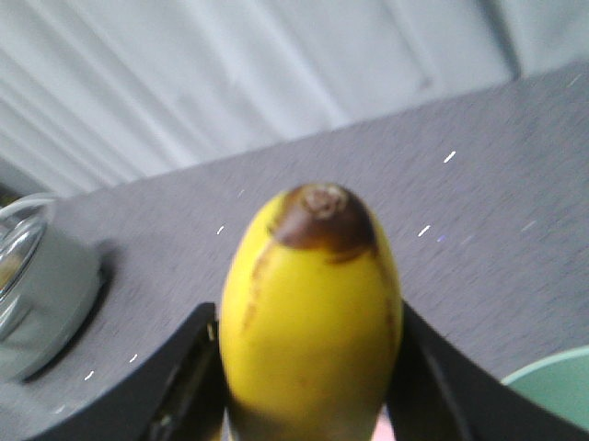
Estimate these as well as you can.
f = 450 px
Where along the depth axis is the spot at pixel [574, 117], counting from the camera, in centimeters? A rough figure will do.
The distance from the camera to the spot at pixel [574, 117] is 44 centimetres.
How far does the camera sit from the spot at pixel [447, 422], in centimeters? A rough figure will do.
From the viewpoint of this photo, the spot at pixel [447, 422] is 6 centimetres away.
Give the depth of the spot at pixel [341, 418] relative to the camera. (in centimeters) A rough figure will do.
The distance from the camera to the spot at pixel [341, 418] is 8 centimetres.
The spot at pixel [334, 84] from the spot at pixel [506, 392], distance, in centimeters? A rough figure will do.
The vector from the spot at pixel [334, 84] to the spot at pixel [506, 392] has a length of 57 centimetres.
Q: distance between the spot at pixel [574, 117] and the spot at pixel [447, 422], in centimeters? A rough figure will do.
The direct distance between the spot at pixel [574, 117] and the spot at pixel [447, 422] works out to 46 centimetres.
From where this photo was taken, how far away is the spot at pixel [334, 84], in centimeters? A rough figure will do.
The spot at pixel [334, 84] lies at roughly 61 centimetres from the camera.
Determine whether the spot at pixel [474, 407] is located at a distance greater than 12 centimetres from the camera.
no
From where this photo was taken, how far away is the spot at pixel [506, 392], in centimeters? A rough figure will do.
The spot at pixel [506, 392] lies at roughly 7 centimetres from the camera.
